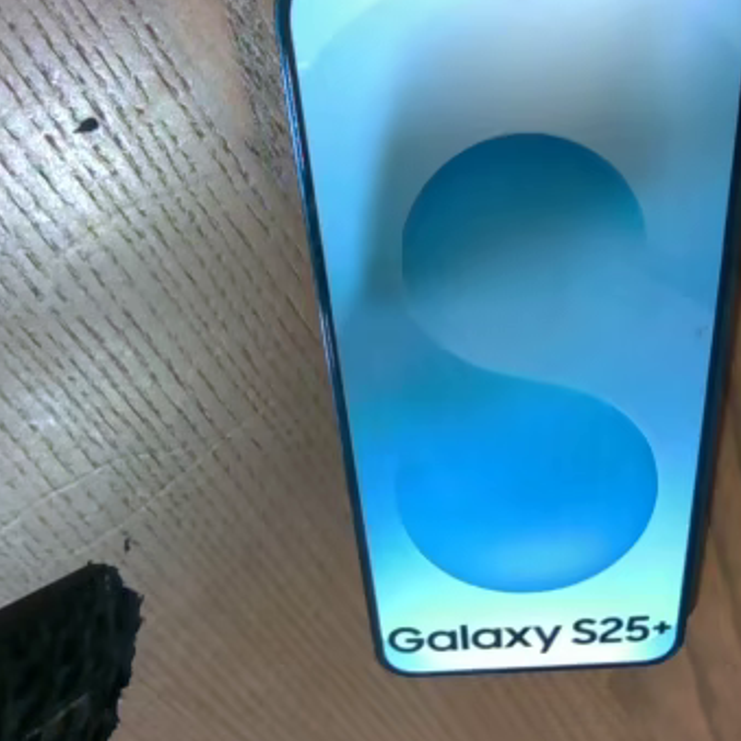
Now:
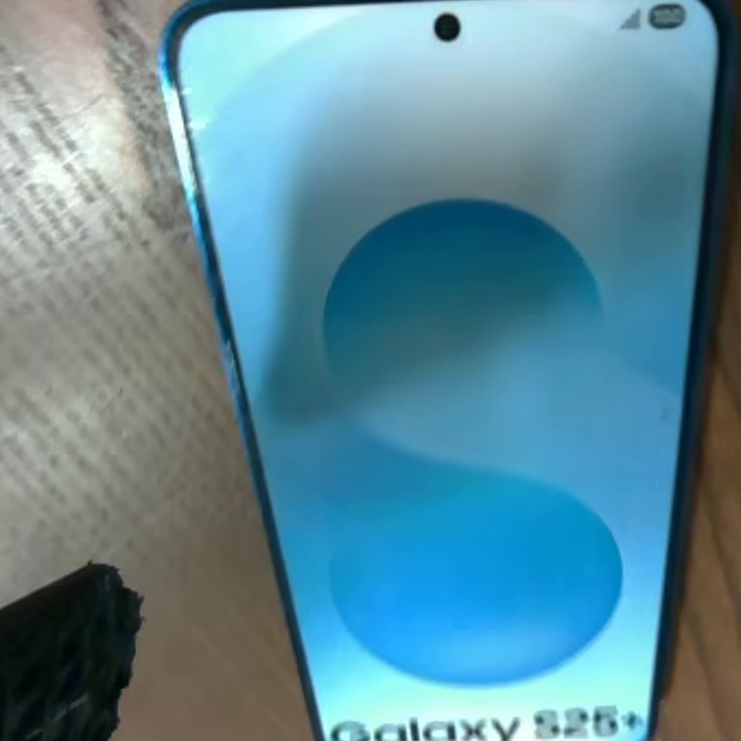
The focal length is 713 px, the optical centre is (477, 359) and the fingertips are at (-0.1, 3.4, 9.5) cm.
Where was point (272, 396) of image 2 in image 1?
[355, 309]
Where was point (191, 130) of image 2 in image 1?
[296, 73]
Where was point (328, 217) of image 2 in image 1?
[413, 148]
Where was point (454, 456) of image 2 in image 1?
[511, 368]
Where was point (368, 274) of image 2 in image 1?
[445, 199]
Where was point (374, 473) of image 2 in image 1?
[439, 383]
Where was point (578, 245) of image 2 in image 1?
[625, 175]
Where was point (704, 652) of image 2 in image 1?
[728, 569]
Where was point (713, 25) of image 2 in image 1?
out of view
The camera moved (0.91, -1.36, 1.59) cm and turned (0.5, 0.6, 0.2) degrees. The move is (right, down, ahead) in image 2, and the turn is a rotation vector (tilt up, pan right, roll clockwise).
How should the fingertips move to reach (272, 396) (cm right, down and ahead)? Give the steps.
Same point in image 1: (355, 309)
Lens distortion: small
With the camera's turn undone = (355, 309) rotated by (-0.5, -0.6, -0.2) degrees = (347, 316)
Disparity in y = 316 - 396 = -80 px
Pixels from centre = 316 - 359 = -43 px
Depth = (focal length * move down - pixels from centre * move ahead) / disparity = (713 * (-1.36) - (-43) * 1.59) / (-80) = (-969.68 - (-68.37)) / (-80) = -901.31 / (-80) = 11.3 cm
Right of the camera = (x - centre x) * depth / focal length = (272 - 477) * 11.3 / 713 = -3.2 cm
Down from the camera = (y - centre y) * depth / focal length = (396 - 359) * 11.3 / 713 = 0.6 cm
Offset = (right, down, depth) - fingertips = (-3.2, 0.6, 11.3) - (-0.1, 3.4, 9.5) = (-3.1, -2.8, 1.8) cm
Would the fingertips close on that exact spot? no
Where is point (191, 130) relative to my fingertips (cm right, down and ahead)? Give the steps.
Same point in image 1: (296, 73)
Lens distortion: small
With the camera's turn undone = (296, 73) rotated by (-0.5, -0.6, -0.2) degrees = (288, 80)
Disparity in x = 288 - 191 = 97 px
Pixels from centre = 288 - 477 = -189 px
Depth = (focal length * move right - pixels from centre * move ahead) / disparity = (713 * 0.91 - (-189) * 1.59) / 97 = (648.83 - (-300.51)) / 97 = 949.34 / 97 = 9.8 cm
Right of the camera = (x - centre x) * depth / focal length = (191 - 477) * 9.8 / 713 = -3.9 cm
Down from the camera = (y - centre y) * depth / focal length = (130 - 359) * 9.8 / 713 = -3.1 cm
Offset = (right, down, depth) - fingertips = (-3.9, -3.1, 9.8) - (-0.1, 3.4, 9.5) = (-3.8, -6.5, 0.3) cm
Would the fingertips close on that exact spot? no
